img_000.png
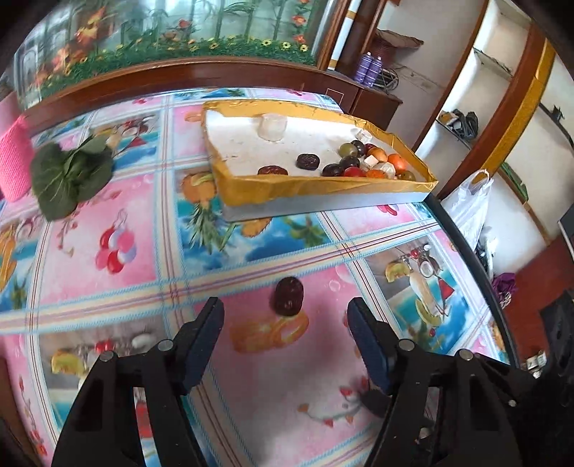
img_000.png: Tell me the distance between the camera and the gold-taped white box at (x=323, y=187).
0.173 m
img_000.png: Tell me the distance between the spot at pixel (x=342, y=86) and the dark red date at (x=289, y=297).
1.317 m
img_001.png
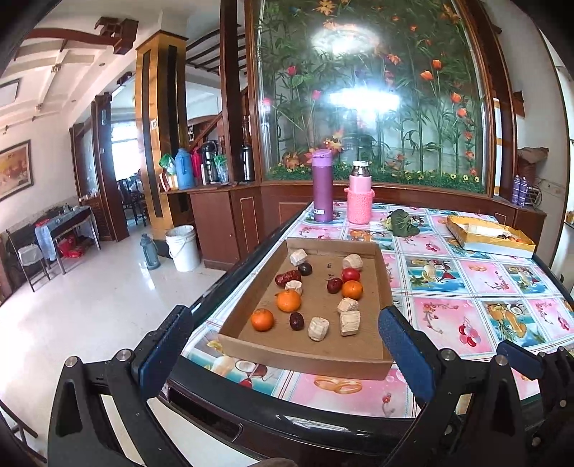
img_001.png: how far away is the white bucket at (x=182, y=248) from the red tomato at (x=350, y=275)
1.824 m
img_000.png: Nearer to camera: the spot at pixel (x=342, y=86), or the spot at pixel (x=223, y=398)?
the spot at pixel (x=223, y=398)
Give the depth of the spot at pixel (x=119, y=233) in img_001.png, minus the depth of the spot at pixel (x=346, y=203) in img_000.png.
2.683 m
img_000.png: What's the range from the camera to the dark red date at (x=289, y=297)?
0.138 m
